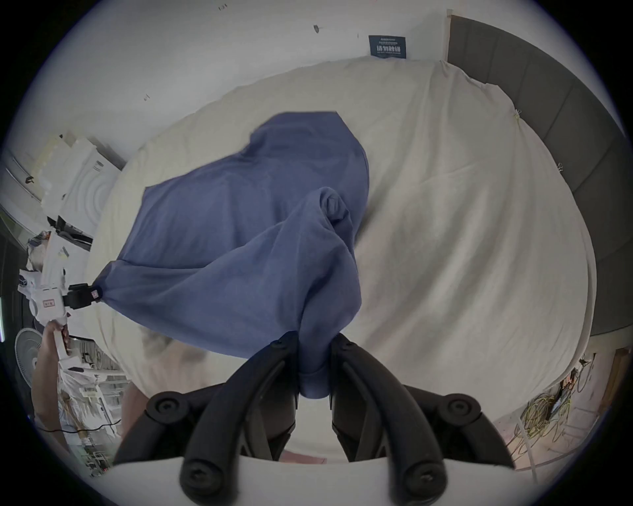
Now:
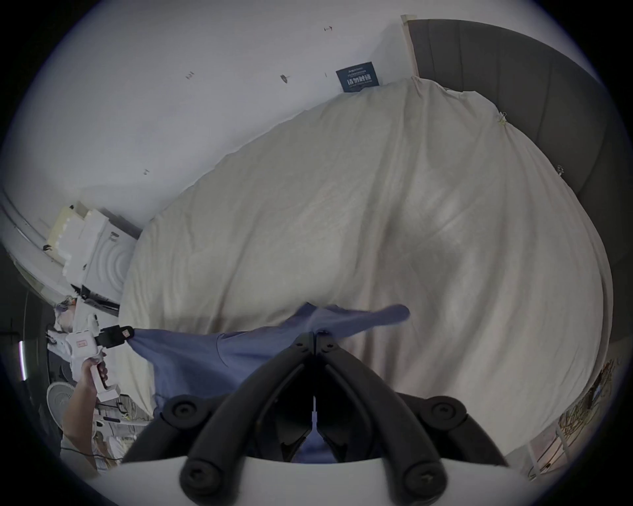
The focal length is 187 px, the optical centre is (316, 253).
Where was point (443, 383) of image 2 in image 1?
[456, 309]
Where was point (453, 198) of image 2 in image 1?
[467, 151]
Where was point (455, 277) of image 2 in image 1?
[466, 209]
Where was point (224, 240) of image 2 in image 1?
[226, 152]
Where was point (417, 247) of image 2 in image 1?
[433, 177]
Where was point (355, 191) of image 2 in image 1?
[378, 124]
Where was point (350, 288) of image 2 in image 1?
[367, 197]
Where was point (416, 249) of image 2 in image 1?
[432, 178]
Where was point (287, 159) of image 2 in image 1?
[307, 92]
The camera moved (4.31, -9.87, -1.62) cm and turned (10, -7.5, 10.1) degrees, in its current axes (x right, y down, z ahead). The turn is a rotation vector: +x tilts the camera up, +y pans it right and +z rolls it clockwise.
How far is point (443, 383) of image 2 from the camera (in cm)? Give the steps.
In image 1: (456, 309)
Lens distortion: too large to triangulate
Depth by eye ≈ 15.9 cm
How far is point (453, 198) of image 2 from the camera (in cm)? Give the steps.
In image 1: (467, 151)
Lens distortion: too large to triangulate
Depth by eye ≈ 24.1 cm
